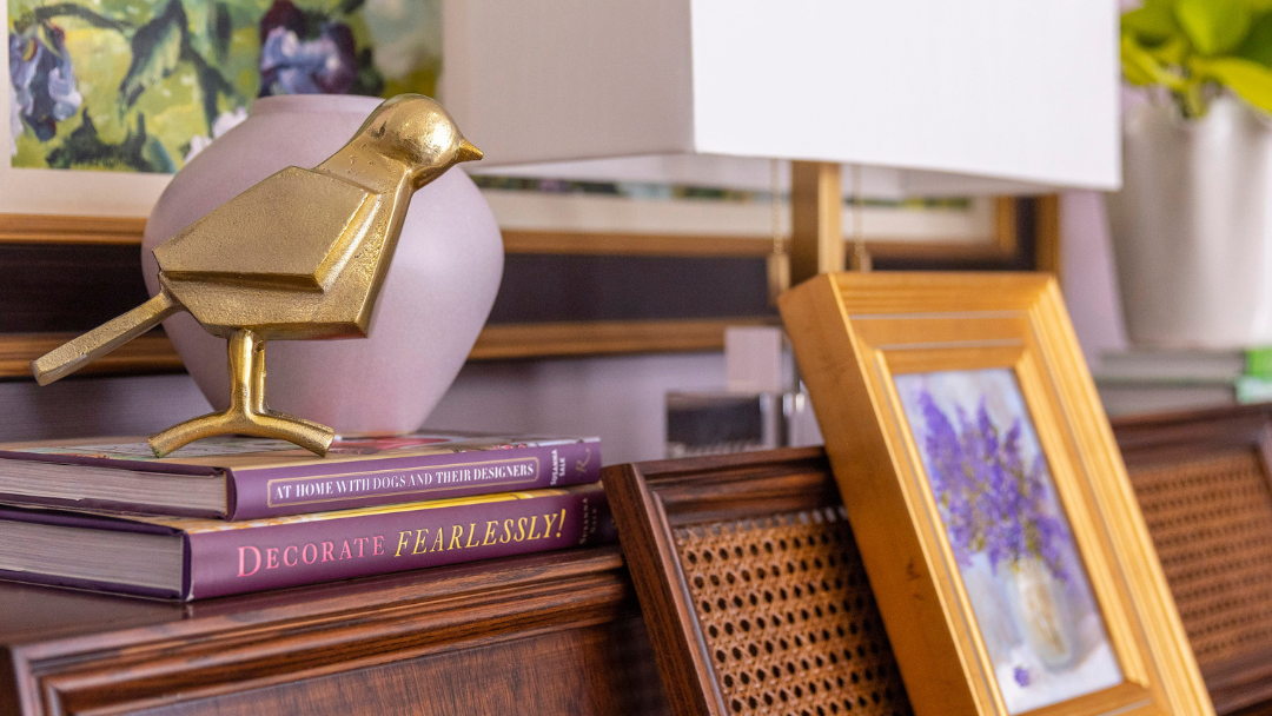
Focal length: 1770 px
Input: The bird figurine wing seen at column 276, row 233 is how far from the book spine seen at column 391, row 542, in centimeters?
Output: approximately 18.3 cm
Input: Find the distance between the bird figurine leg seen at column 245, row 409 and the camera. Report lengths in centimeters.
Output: approximately 101.9 cm
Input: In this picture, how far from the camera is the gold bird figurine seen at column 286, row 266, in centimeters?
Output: approximately 97.6 cm
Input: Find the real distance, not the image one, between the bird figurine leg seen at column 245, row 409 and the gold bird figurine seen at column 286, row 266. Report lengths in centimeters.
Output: approximately 9.6 cm
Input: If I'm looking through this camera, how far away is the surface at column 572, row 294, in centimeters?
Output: approximately 157.1 cm
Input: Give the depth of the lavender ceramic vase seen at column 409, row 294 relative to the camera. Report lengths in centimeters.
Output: approximately 111.8 cm
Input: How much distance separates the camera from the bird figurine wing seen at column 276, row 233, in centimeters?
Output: approximately 97.7 cm
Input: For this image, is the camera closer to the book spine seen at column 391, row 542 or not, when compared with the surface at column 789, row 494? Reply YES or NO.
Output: YES
